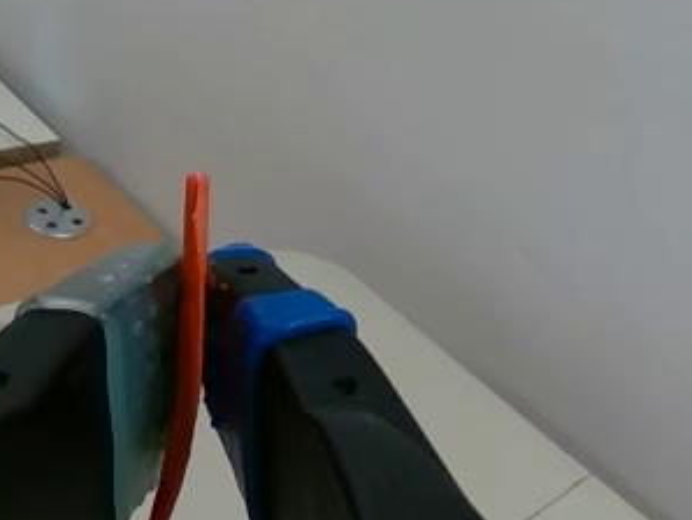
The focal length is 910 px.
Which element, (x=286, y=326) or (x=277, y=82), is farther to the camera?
(x=277, y=82)

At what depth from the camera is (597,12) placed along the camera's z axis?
2.062 ft

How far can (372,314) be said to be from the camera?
651 mm

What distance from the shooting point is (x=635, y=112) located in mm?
630

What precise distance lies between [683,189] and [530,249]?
5.18 inches

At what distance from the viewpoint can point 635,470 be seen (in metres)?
0.697

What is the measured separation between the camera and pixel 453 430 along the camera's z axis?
0.579 metres

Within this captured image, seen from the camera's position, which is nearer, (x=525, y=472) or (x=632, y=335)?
(x=525, y=472)

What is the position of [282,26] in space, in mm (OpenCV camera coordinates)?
(-60, -216, 838)

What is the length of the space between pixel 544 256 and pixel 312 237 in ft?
0.834

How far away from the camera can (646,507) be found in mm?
698

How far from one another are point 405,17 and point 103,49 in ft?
1.484

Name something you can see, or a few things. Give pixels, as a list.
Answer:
- thin orange handle (186, 370)

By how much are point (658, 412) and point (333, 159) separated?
0.352 metres

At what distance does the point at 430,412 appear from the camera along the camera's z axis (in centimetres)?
58.7

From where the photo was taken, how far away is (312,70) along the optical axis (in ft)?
2.711

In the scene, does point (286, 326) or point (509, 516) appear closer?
point (286, 326)

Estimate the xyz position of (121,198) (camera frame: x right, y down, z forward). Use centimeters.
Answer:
(-26.8, -7.3, 107.1)
